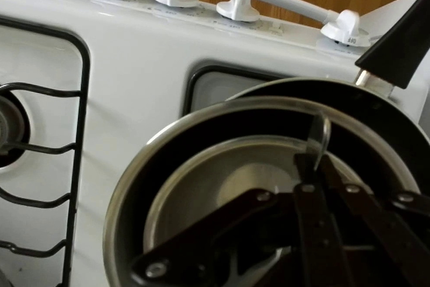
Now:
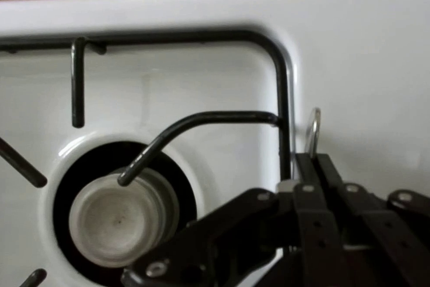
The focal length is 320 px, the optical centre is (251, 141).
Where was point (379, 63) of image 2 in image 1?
[142, 74]
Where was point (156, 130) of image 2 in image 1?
[7, 77]
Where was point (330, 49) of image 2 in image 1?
[115, 58]
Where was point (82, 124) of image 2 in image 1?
out of view
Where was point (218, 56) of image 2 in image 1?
[50, 41]
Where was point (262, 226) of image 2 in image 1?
on the gripper
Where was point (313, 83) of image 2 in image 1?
[101, 76]
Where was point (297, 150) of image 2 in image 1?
[87, 112]
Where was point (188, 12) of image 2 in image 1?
[28, 11]
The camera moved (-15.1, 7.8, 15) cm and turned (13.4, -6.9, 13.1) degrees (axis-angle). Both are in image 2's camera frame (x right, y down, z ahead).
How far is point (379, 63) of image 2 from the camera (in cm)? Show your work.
Same point in image 1: (142, 74)
Lens distortion: small
Without the rotation = (142, 74) rotated by (-13.4, 6.9, -13.1) degrees = (181, 171)
Parallax in x = 181 - 379 = -198 px
Pixels from centre = 181 - 251 = -70 px
Depth = (focal length * move right - pixels from centre * move ahead) / parallax = (320 * (-15.1) - (-70) * 15) / (-198) = (-4832 - (-1050)) / (-198) = -3782 / (-198) = 19.1 cm
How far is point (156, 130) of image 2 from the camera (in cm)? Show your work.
Same point in image 1: (7, 77)
Lens distortion: small
Without the rotation = (7, 77) rotated by (-13.4, 6.9, -13.1) degrees = (64, 202)
Parallax in x = 64 - 156 = -92 px
Pixels from centre = 64 - 251 = -187 px
Depth = (focal length * move right - pixels from centre * move ahead) / parallax = (320 * (-15.1) - (-187) * 15) / (-92) = (-4832 - (-2805)) / (-92) = -2027 / (-92) = 22.0 cm
